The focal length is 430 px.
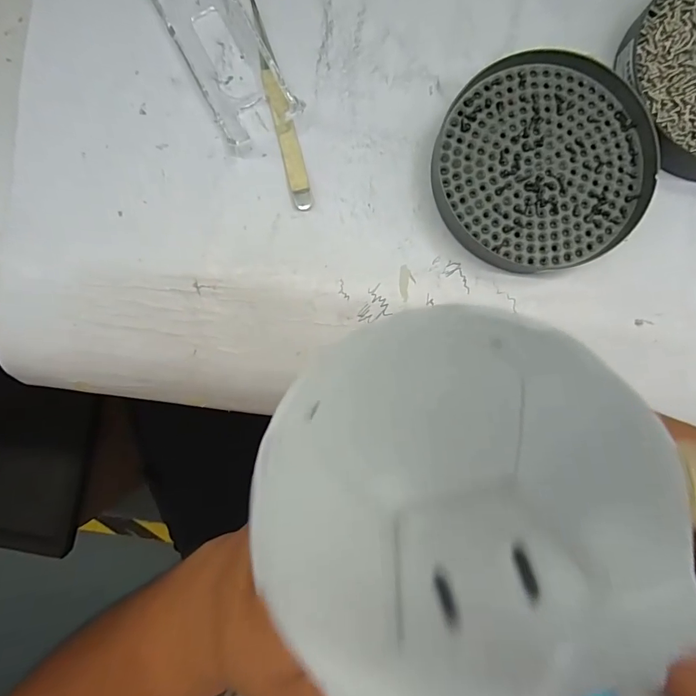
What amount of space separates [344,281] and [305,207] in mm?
47

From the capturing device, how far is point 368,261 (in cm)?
24.0

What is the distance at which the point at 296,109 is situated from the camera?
237 millimetres

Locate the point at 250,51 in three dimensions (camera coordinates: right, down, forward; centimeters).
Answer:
(-5.6, -17.1, 23.6)

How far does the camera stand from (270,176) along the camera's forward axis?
239mm

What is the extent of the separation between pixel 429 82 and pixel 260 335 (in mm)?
174

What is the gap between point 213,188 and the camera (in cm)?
23.9

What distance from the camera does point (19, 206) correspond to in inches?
9.44

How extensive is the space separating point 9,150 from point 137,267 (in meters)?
0.10

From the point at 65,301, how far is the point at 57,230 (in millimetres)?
41

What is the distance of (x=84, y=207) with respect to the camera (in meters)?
0.24

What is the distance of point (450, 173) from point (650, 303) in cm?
13.5

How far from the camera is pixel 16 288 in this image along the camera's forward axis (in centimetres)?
24.5

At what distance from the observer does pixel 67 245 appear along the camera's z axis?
0.24 meters

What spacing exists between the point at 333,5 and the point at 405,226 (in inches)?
5.30

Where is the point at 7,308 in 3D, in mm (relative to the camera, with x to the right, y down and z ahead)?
(-198, -24, 248)

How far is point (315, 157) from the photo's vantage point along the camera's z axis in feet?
0.78

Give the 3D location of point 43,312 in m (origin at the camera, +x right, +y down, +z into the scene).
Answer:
(-0.175, -0.022, 0.245)
